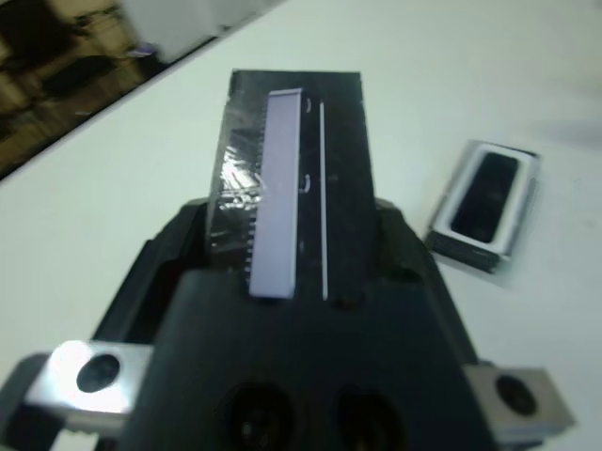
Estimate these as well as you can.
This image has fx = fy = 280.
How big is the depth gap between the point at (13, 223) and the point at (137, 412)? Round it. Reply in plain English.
Just about 13 inches.
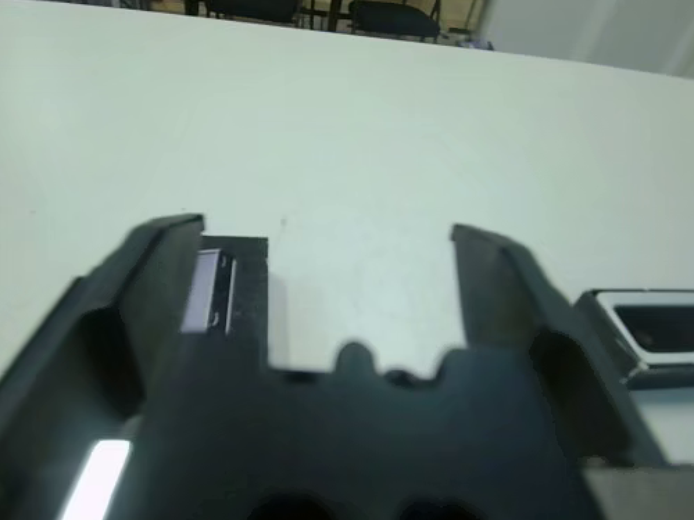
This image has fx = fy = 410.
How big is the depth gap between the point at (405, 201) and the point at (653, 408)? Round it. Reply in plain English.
Just about 4 inches.
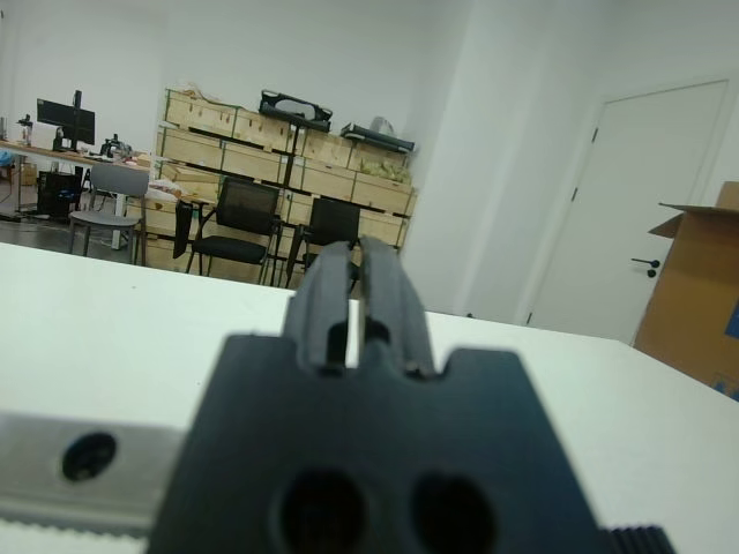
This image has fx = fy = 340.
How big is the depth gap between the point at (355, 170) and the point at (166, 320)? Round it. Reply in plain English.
Just about 96 inches.
